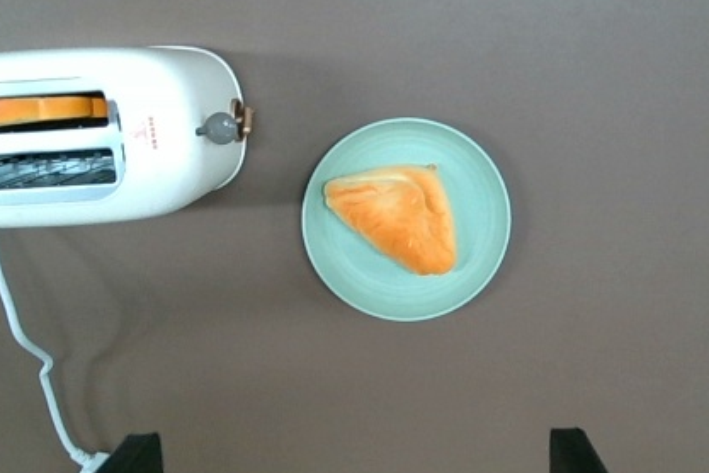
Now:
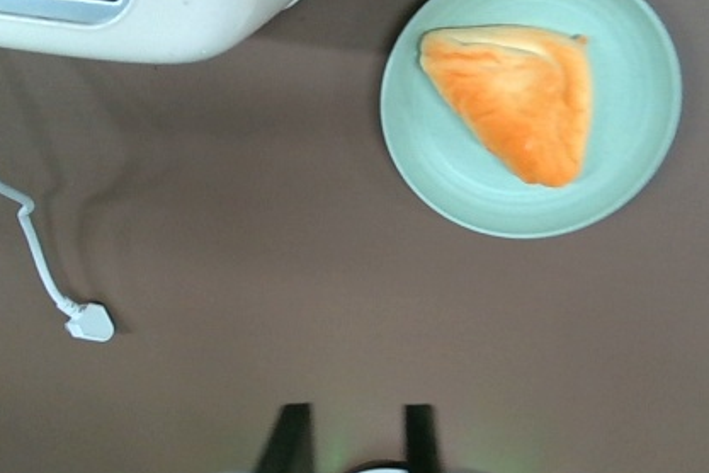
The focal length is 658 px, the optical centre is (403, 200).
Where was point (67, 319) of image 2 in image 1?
[79, 468]
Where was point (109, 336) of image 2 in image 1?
out of view
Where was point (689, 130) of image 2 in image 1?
[526, 215]
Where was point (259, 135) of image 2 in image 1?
[220, 280]
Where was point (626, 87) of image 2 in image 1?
[473, 193]
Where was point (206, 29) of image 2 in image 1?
[171, 189]
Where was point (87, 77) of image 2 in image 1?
[88, 260]
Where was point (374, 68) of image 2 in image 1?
[295, 214]
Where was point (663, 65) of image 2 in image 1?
[491, 172]
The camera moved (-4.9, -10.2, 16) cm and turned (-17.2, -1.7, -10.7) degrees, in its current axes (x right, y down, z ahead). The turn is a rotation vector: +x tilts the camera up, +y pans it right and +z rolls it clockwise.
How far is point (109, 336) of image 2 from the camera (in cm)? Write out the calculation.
Match in image 1: out of view, so can't triangulate
Estimated depth ~ 59.9 cm
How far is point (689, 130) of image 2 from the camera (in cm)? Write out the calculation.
Match in image 1: (526, 215)
Lens distortion: small
With the camera's turn undone = (526, 215) rotated by (17.2, 1.7, 10.7) degrees = (565, 39)
Parallax in x = 565 - 689 = -124 px
Pixels from centre = 565 - 403 = 162 px
Depth = (focal length * move right - pixels from centre * move ahead) / parallax = (658 * (-4.9) - 162 * 16) / (-124) = (-3224.2 - 2592) / (-124) = -5816.2 / (-124) = 46.9 cm
